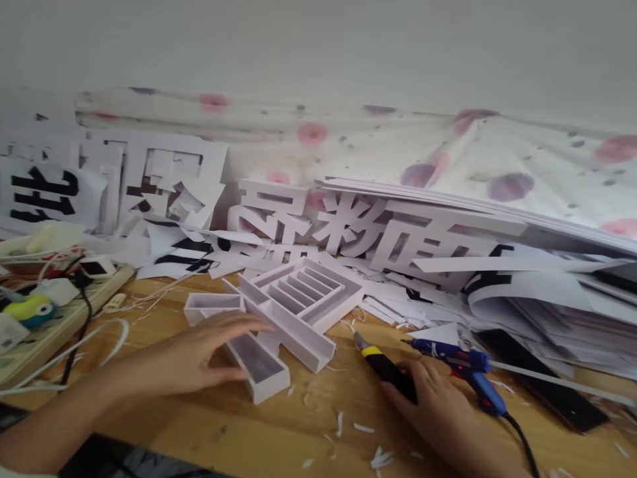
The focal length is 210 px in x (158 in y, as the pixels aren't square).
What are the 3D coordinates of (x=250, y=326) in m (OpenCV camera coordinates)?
(-0.079, 0.134, 0.242)

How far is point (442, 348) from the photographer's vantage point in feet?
1.045

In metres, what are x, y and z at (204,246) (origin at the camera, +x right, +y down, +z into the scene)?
(-0.318, 0.029, 0.580)

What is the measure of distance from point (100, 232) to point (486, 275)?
1.044 metres

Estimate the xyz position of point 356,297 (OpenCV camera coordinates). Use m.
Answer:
(0.075, 0.152, 0.420)

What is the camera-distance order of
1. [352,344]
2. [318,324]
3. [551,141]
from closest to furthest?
[318,324] → [352,344] → [551,141]

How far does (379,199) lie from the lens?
553 mm

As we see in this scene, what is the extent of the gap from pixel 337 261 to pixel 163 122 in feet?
2.309

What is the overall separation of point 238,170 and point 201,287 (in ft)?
1.486

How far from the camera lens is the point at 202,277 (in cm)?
49.4

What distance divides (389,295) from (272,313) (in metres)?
0.268

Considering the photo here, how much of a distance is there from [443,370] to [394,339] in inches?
3.25

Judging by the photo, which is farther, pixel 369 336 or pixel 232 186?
pixel 232 186

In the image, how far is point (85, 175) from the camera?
59.4cm

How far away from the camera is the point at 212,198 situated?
577 millimetres

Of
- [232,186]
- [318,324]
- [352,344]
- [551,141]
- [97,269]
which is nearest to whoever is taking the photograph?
[318,324]

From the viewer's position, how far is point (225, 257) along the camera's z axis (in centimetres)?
57.6

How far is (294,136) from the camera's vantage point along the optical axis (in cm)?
54.6

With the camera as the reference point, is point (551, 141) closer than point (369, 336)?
No

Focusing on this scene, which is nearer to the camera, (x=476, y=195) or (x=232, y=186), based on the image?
(x=476, y=195)

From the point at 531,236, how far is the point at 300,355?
737 millimetres

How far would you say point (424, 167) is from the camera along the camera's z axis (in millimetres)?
537

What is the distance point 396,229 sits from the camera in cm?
50.7
